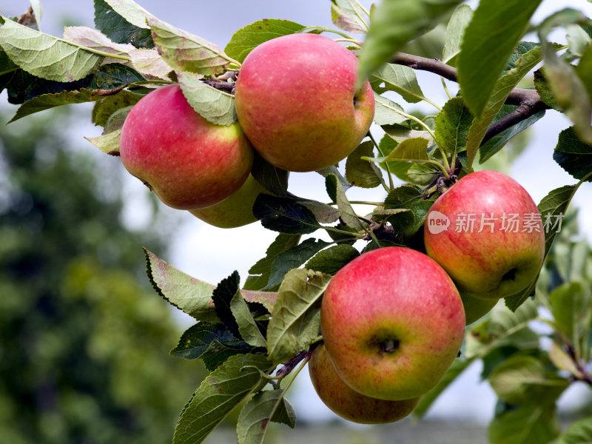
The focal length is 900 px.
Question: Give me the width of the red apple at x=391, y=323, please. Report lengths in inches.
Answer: 2.8 inches

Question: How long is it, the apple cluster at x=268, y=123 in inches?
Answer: 4.9 inches

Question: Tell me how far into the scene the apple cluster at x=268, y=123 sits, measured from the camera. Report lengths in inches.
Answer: 17.2 inches

